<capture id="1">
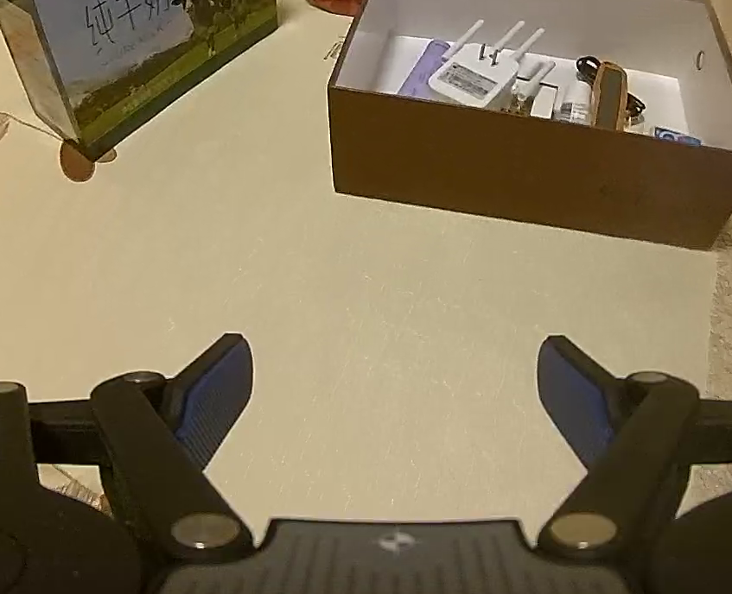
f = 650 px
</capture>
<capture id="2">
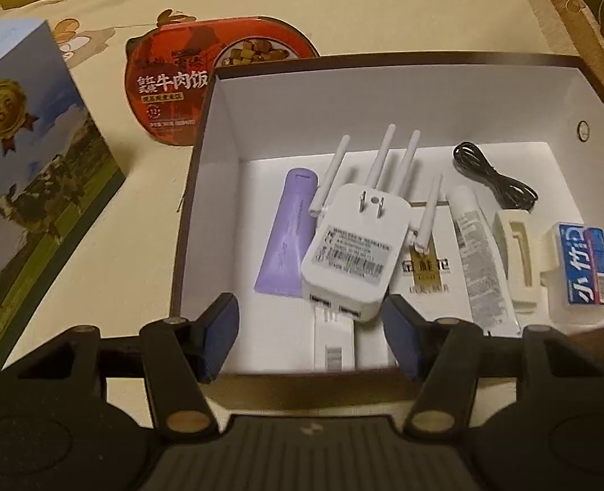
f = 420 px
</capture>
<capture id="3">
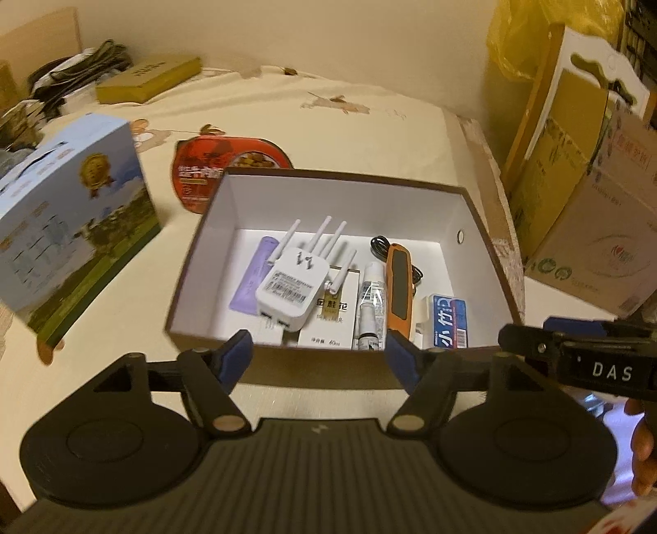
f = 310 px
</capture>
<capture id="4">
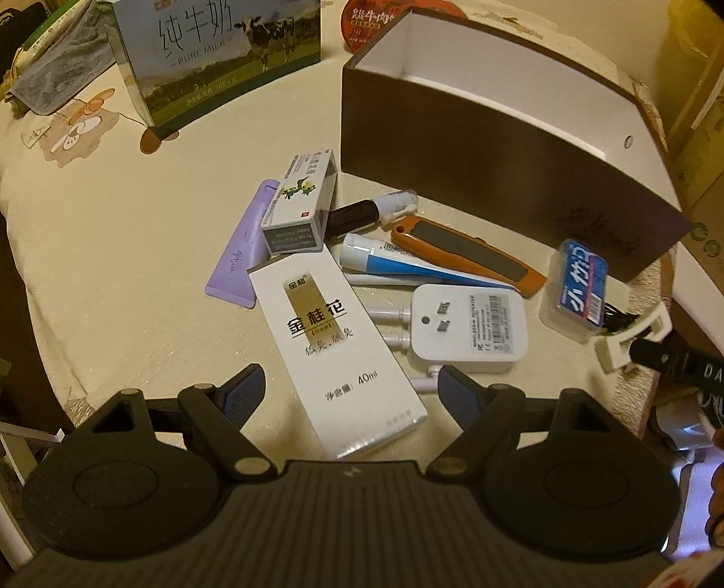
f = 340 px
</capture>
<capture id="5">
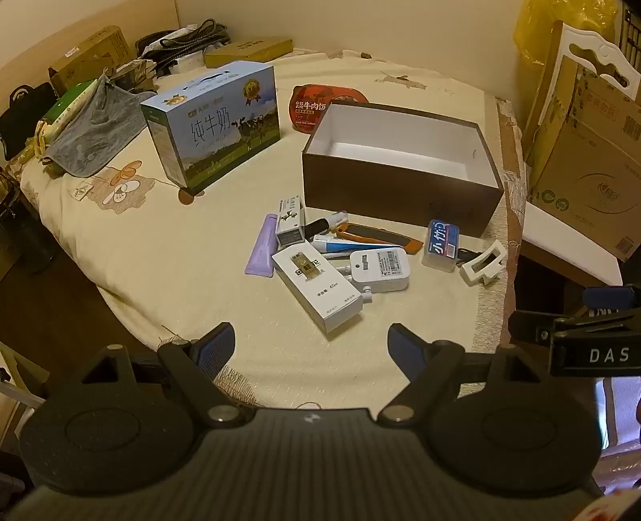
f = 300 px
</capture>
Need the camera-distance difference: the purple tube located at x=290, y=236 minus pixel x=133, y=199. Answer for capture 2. -60 mm
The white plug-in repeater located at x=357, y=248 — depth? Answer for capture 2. 274 mm
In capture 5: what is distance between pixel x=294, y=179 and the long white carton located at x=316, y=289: 309 mm
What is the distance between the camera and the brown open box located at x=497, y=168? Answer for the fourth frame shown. 250 mm
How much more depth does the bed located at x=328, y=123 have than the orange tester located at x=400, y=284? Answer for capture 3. 373 mm
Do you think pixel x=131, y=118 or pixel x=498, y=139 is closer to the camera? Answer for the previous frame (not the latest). pixel x=498, y=139
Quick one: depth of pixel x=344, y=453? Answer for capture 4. 162 mm
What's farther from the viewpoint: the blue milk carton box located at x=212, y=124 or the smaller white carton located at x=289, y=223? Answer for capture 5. the blue milk carton box
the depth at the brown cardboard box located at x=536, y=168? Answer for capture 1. 484 mm
